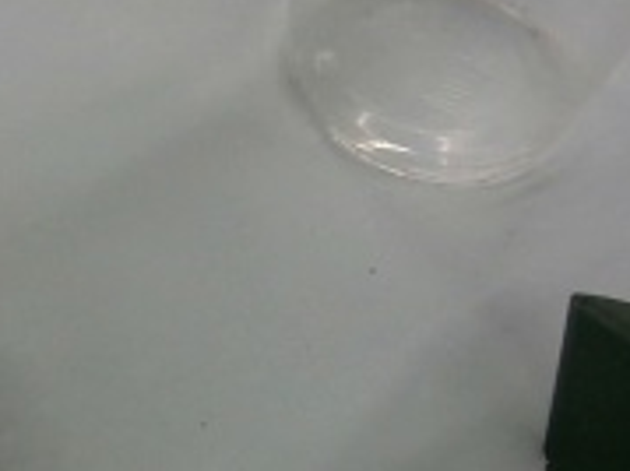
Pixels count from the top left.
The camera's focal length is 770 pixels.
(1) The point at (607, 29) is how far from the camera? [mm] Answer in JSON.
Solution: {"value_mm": 155}
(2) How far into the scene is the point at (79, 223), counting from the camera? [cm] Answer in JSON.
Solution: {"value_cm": 11.7}
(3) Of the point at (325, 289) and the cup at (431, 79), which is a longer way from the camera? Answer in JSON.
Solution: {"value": "cup at (431, 79)"}
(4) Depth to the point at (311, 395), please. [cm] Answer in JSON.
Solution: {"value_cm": 10.8}
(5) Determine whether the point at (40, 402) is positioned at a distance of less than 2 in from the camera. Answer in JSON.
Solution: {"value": false}
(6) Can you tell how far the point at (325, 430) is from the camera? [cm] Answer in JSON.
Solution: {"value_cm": 10.5}
